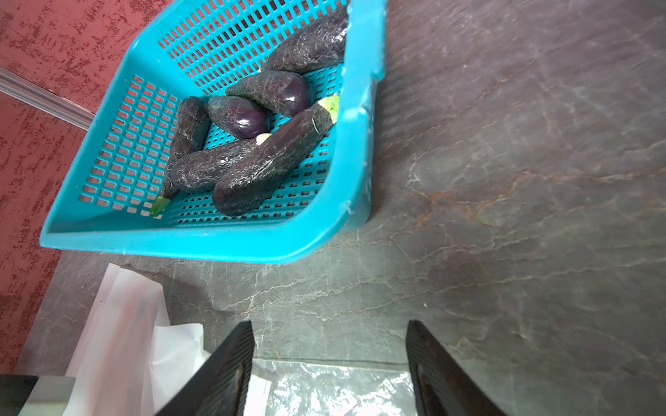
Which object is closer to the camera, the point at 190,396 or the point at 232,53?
the point at 190,396

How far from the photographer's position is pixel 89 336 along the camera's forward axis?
0.34m

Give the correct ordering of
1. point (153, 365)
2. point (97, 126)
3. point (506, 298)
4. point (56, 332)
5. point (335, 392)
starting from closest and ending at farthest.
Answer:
1. point (506, 298)
2. point (335, 392)
3. point (153, 365)
4. point (97, 126)
5. point (56, 332)

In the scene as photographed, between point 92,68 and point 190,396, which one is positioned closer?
point 190,396

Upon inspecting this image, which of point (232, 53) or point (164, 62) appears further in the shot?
point (164, 62)

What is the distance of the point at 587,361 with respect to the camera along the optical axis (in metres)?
0.11

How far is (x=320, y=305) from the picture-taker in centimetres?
17.8

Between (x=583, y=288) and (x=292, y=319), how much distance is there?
17.6 cm

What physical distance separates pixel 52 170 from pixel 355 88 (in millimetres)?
820

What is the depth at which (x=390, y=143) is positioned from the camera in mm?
192

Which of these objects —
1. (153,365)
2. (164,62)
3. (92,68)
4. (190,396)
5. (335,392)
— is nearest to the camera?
(190,396)

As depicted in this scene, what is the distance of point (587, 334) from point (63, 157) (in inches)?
36.26

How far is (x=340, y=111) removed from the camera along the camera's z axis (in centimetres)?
8.6

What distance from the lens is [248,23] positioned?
0.26 metres

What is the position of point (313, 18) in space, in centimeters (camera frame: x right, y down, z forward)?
(-1.6, -18.1, 24.5)

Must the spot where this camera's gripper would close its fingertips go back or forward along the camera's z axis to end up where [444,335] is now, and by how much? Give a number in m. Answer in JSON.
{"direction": "forward", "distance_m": 0.040}

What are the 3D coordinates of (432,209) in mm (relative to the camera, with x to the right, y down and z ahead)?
(71, 4, 160)

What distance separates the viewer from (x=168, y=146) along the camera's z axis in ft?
1.07

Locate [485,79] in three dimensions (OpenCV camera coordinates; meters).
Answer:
(0.114, -0.084, 0.169)

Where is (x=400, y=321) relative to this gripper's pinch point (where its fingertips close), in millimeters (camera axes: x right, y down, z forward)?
(45, 19, 53)

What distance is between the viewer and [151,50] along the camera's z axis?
0.31 meters

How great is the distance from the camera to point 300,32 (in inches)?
9.16

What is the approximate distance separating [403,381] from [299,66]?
26.7 cm

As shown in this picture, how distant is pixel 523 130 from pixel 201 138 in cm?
35.3

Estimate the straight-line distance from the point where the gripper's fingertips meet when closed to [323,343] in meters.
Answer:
0.09

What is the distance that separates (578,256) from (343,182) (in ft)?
0.43

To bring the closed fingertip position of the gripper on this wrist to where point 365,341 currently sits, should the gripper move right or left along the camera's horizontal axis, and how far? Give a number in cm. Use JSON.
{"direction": "right", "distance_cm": 2.4}
